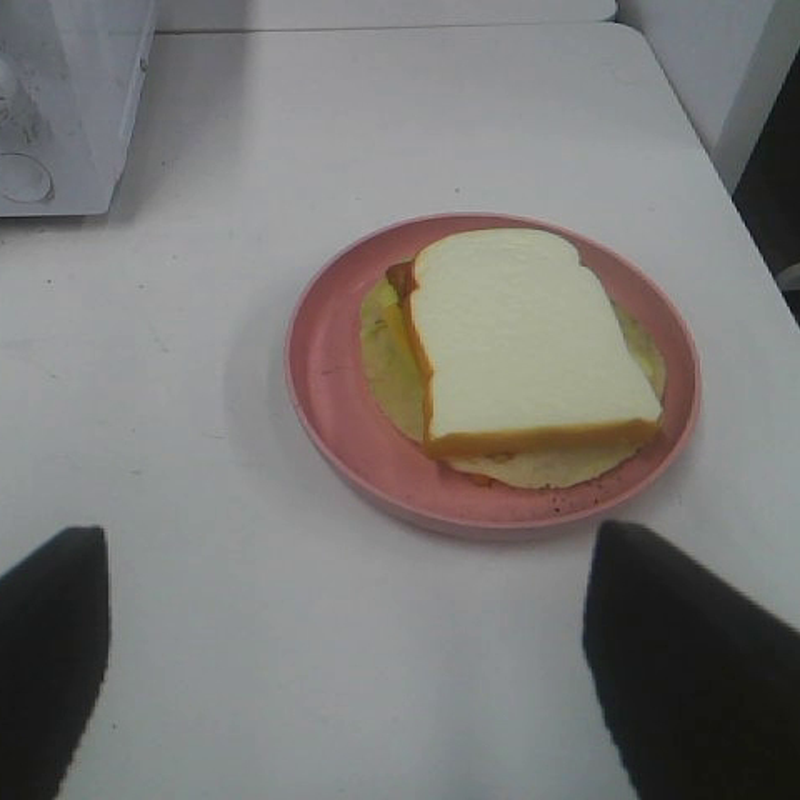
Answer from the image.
**What is the current distance between the fingertips and the round button at (17, 175) (centimetres)?**
about 44.0 cm

**What is the current distance between the fingertips and the pink plate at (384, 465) (centimetres)?**
about 29.1 cm

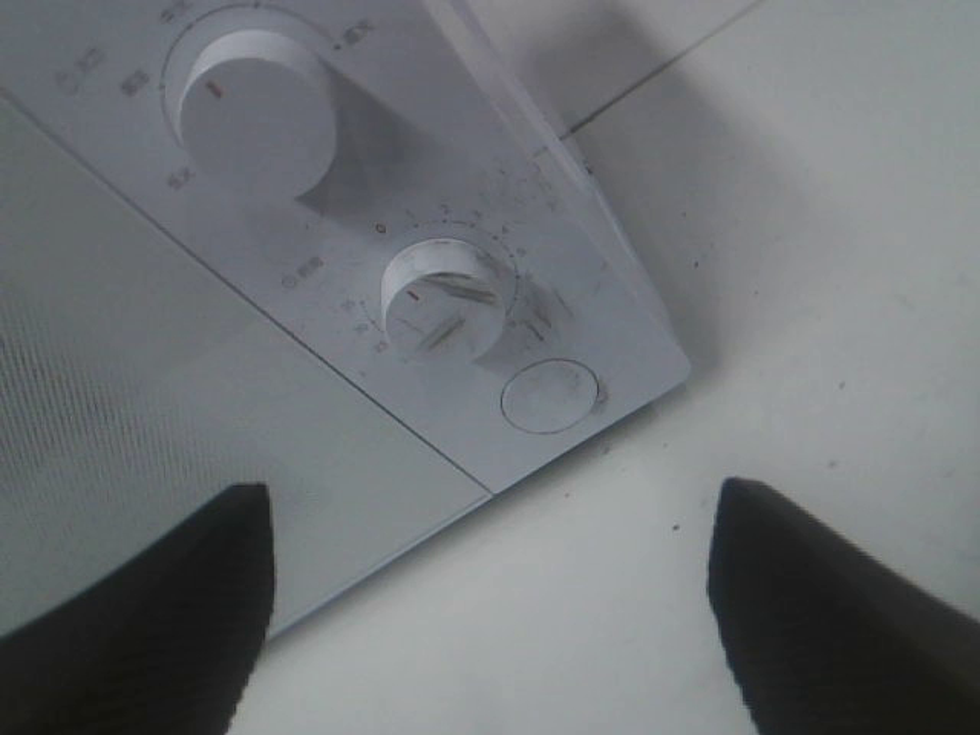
**What is the current distance between the fingertips and the round button at (553, 394) (centimetres)?**
about 15.3 cm

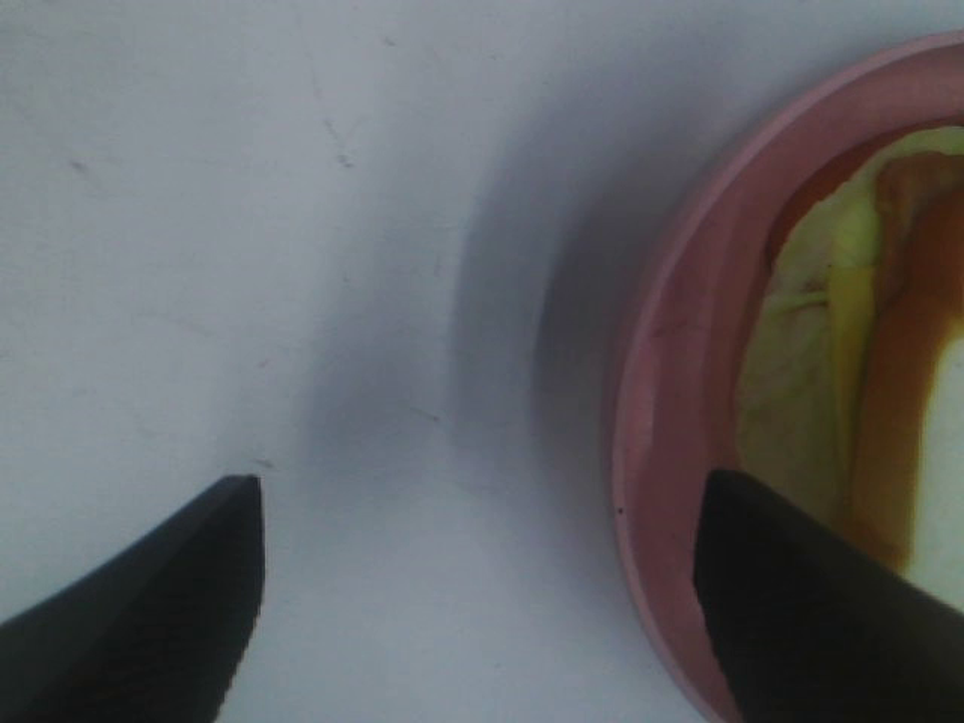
**What is the current distance between the fingertips and the pink plate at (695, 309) (centimetres)?**
about 11.3 cm

